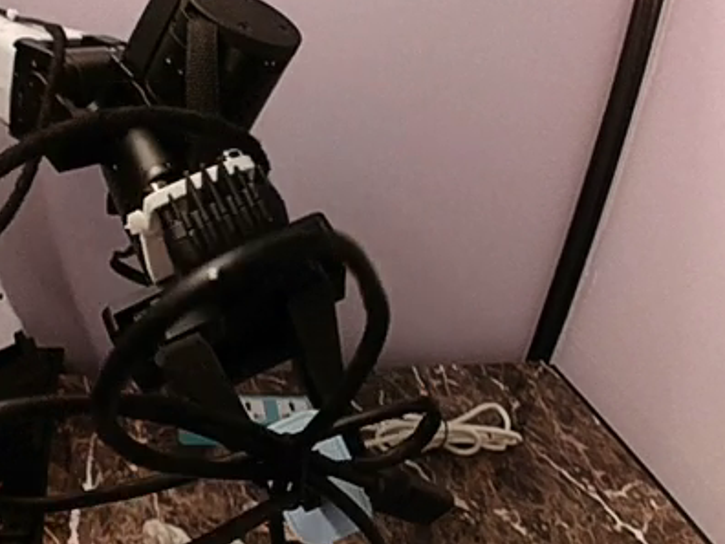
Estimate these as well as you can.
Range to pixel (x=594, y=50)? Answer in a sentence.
It's 80.3 cm away.
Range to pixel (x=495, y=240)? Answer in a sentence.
It's 89.0 cm away.
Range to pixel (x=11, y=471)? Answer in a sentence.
It's 52.2 cm away.
